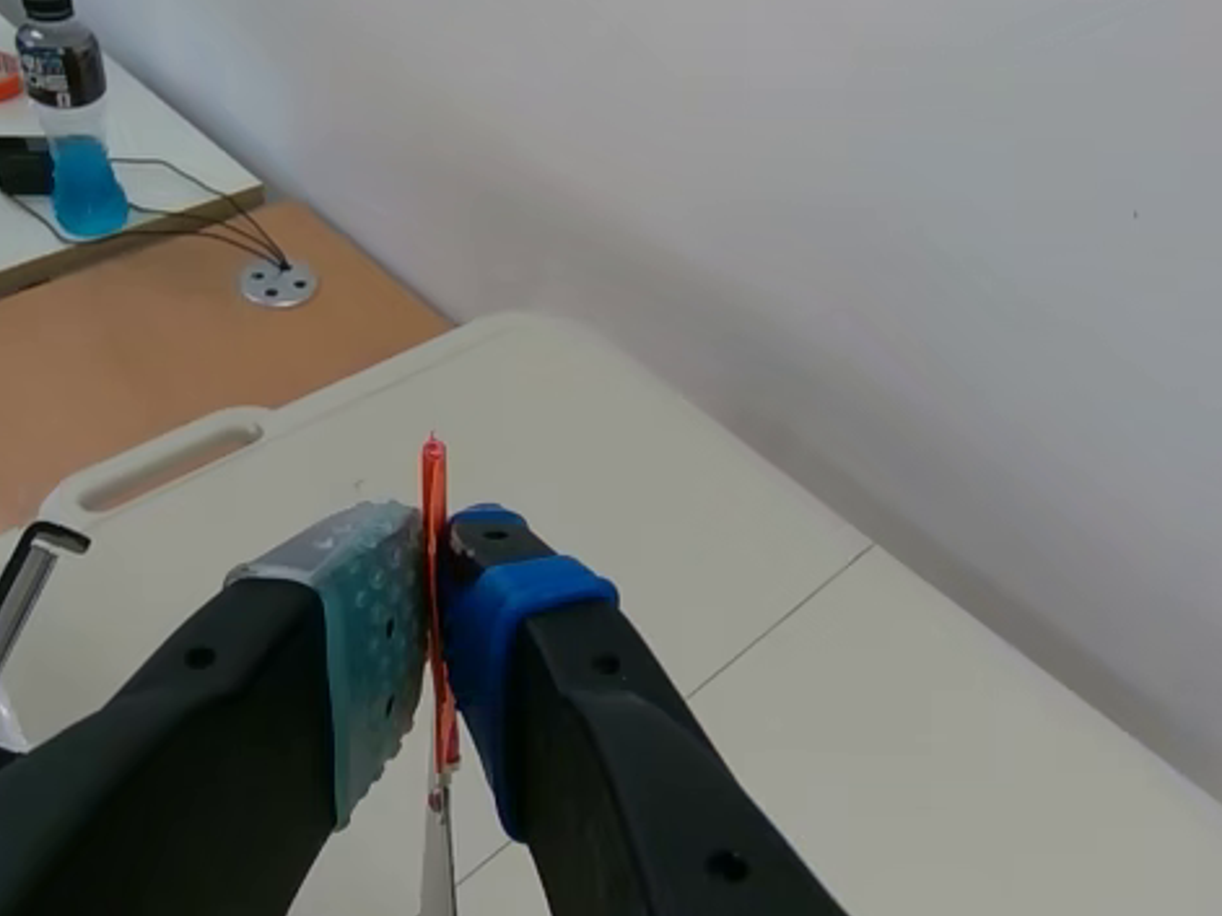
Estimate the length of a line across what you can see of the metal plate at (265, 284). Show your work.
True size ≈ 7.2 cm
Edge pixels: (242, 284), (317, 284)
Apparent size = 317 - 242 = 75 px
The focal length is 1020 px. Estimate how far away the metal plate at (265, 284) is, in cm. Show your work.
Depth = focal length · true size / apparent size = 1020 · 7.2 / 75 = 97.9 cm
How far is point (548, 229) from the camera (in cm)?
83.4
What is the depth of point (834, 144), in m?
0.615
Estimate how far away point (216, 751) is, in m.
0.083
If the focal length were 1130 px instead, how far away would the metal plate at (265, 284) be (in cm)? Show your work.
Depth = focal length · true size / apparent size = 1130 · 7.2 / 75 = 108.5 cm
